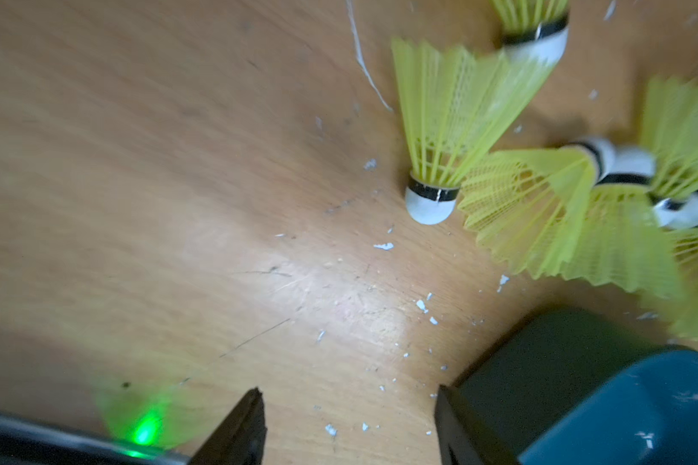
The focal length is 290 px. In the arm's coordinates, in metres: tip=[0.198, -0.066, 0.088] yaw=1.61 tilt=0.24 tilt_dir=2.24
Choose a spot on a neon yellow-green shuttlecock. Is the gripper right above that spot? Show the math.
Neon yellow-green shuttlecock: pixel (530, 3)
Spot straight below the gripper: (314, 278)
Gap right in the image ≈ 0.100 m
Gap up in the image ≈ 0.130 m
Image right, in the arm's axes = (cos(yaw), sin(yaw)) = (cos(1.61), sin(1.61)) = (-0.039, 0.999)
Image up, in the arm's axes = (-sin(yaw), cos(yaw)) = (-0.999, -0.039)
Move = gap right × image right + gap up × image up = 0.100 × (-0.039, 0.999) + 0.130 × (-0.999, -0.039) = (-0.134, 0.095) m
Target = tip + move = (0.198, -0.066) + (-0.134, 0.095) = (0.064, 0.029) m
Distance to move = √((-0.134)² + 0.095²) = 0.164 m
Lined up (within 0.02 m)? 0.164 ≥ 0.02, so no
